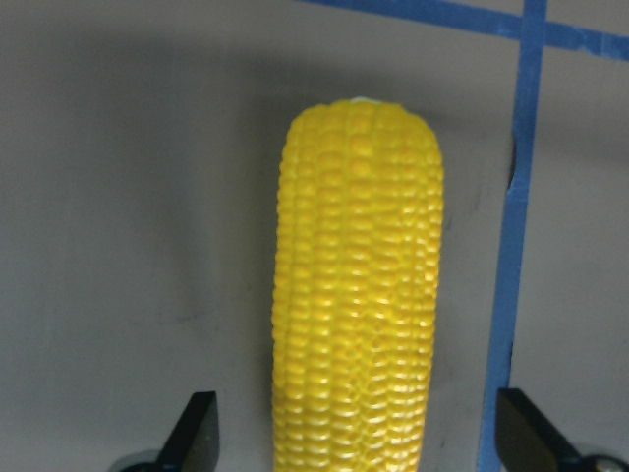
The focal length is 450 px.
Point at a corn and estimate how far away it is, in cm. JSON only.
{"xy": [361, 204], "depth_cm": 12.3}
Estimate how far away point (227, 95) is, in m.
0.161
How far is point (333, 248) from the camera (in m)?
0.124
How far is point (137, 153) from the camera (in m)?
0.157
